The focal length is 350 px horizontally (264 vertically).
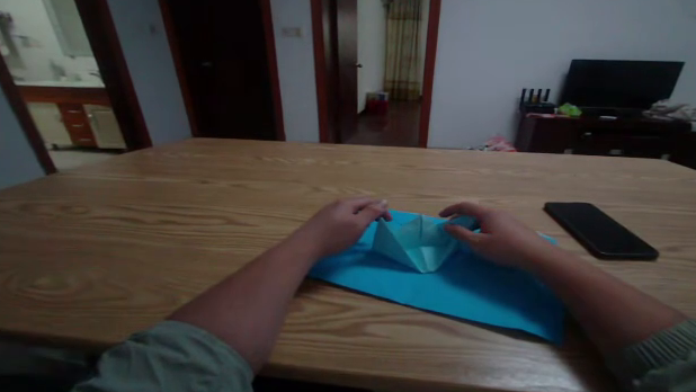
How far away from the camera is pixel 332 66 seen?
8.225 ft

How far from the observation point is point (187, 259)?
17.87 inches

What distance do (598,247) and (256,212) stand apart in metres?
0.49

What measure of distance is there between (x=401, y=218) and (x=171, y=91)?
2786mm

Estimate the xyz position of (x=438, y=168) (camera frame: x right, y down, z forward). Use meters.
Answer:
(0.200, -0.080, 0.754)

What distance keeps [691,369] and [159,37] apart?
3055mm

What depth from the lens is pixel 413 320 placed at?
0.34 meters

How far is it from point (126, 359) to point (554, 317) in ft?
1.12

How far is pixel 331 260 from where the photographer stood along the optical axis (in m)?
0.44

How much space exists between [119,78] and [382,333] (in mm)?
2625

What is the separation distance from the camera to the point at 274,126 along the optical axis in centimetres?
272.2

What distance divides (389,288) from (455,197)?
29.4 centimetres

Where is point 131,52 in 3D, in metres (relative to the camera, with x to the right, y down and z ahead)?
(-1.306, -1.163, 2.184)

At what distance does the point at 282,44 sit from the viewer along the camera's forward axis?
7.583ft

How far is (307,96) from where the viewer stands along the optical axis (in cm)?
253.3

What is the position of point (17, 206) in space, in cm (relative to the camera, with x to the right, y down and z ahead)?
(-50.9, 1.9, 60.4)

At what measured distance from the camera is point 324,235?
36.1 centimetres

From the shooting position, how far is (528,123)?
221.6 cm
